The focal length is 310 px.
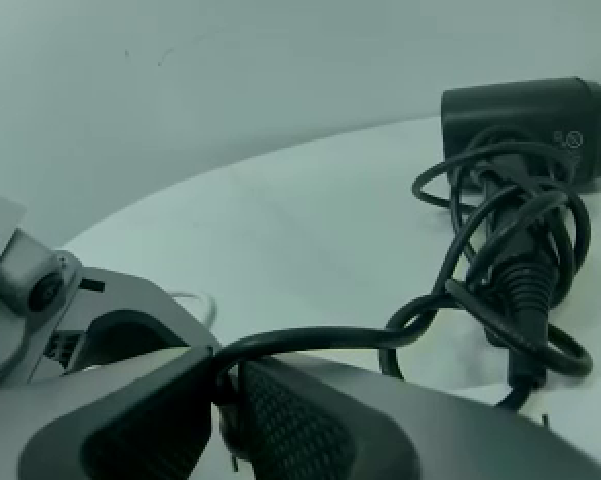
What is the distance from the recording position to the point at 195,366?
0.094 m

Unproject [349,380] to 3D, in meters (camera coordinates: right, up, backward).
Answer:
(0.015, -0.039, -0.086)

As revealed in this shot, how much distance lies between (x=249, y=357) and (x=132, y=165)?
1.972ft

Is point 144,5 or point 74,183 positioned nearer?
point 144,5

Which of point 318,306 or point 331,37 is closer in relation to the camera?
point 318,306

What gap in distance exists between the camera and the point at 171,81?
0.397 m

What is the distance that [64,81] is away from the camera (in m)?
0.452

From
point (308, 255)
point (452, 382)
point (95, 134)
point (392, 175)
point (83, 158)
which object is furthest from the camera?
point (83, 158)

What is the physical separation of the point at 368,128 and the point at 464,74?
0.124 meters

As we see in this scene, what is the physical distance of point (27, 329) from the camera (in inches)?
3.58

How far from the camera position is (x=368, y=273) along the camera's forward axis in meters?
0.217

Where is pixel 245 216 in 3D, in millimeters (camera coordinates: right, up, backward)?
(-57, 24, -319)

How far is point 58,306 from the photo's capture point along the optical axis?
0.108 meters

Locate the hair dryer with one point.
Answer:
(526, 126)

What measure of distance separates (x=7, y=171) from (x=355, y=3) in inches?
41.40

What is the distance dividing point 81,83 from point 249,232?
48.9cm

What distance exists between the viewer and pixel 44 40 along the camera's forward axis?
1.273ft

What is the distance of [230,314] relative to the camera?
8.96 inches
